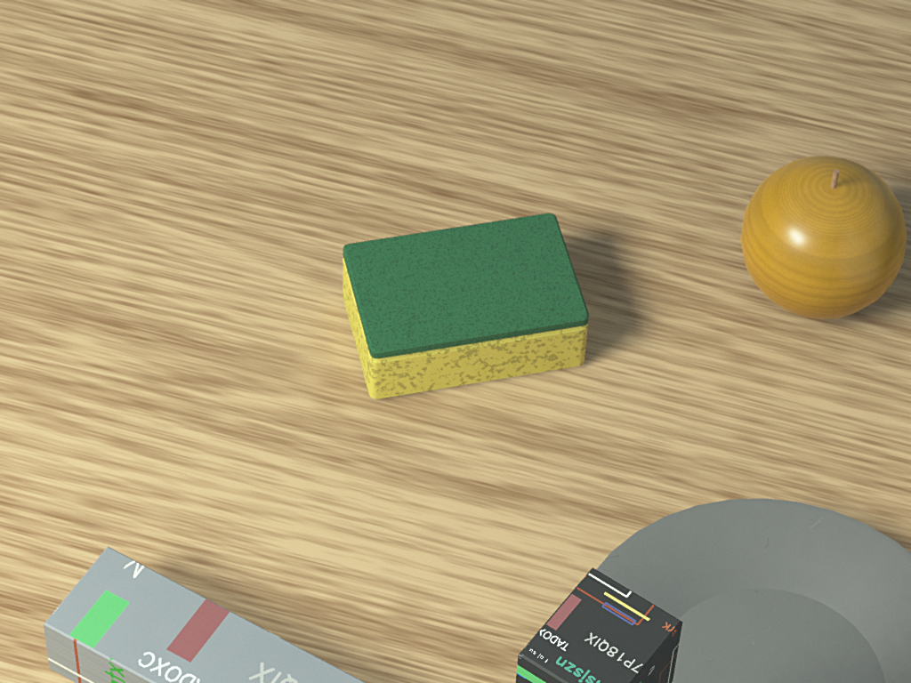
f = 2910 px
[INFO] pixel (204, 4) depth: 146 centimeters
[INFO] pixel (100, 108) to the sponge at (463, 305) straight line: 23 centimeters
[INFO] camera-to-pixel (193, 660) distance: 117 centimeters
